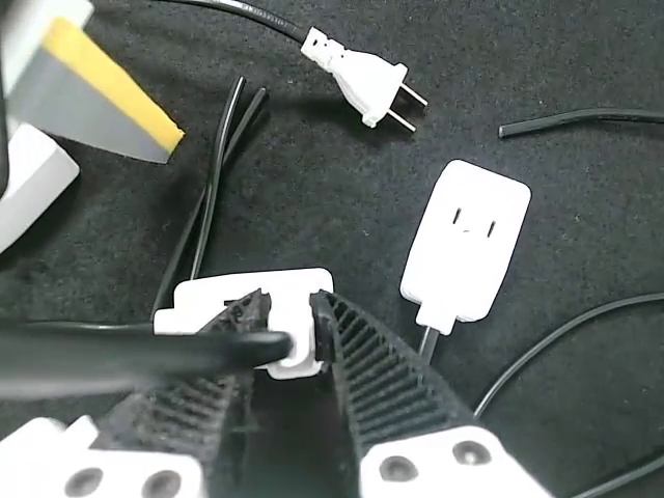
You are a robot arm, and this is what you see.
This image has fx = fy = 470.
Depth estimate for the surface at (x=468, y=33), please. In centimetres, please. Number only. 19.7
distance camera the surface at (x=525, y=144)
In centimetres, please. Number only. 18.4
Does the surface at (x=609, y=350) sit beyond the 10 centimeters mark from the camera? Yep
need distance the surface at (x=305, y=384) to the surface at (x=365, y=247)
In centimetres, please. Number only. 5.2
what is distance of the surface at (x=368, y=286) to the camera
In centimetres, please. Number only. 16.5
